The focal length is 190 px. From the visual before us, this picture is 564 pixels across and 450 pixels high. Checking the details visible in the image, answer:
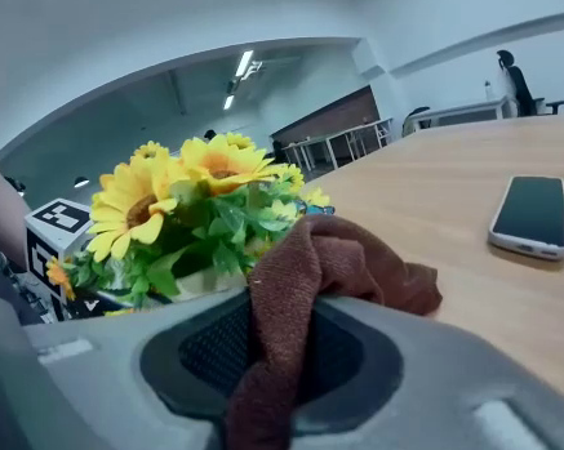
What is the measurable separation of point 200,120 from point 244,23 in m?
4.013

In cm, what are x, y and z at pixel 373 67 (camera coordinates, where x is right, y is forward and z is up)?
(147.5, 226.3, 239.1)

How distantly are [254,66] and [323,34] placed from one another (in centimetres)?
209.6

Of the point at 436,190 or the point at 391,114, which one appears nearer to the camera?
the point at 436,190

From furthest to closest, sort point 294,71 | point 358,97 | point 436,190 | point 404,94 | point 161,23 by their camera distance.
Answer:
1. point 294,71
2. point 358,97
3. point 404,94
4. point 161,23
5. point 436,190

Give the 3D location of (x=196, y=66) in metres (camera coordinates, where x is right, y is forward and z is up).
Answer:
(-1.939, 3.241, 3.487)

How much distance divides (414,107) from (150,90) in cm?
593.0

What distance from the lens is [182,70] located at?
3.190 metres

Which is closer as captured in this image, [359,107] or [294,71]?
[359,107]

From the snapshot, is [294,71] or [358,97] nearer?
[358,97]

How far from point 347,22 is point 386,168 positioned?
10.653 ft

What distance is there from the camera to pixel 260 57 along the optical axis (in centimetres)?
319.3

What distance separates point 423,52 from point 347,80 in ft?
5.160

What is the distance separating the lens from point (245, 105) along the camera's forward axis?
4948 mm

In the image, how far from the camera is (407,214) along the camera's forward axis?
0.818 ft

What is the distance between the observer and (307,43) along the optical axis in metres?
1.945

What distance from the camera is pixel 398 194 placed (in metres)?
0.314

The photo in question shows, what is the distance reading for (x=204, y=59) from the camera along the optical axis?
1635 millimetres

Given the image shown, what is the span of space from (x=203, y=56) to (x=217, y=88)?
149.58 inches

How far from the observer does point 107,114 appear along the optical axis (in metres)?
3.500

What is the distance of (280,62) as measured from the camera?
3.531 m

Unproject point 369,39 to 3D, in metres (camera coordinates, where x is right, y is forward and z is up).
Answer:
(1.423, 2.044, 2.822)

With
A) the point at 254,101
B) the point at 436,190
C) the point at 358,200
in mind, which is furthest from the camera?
the point at 254,101
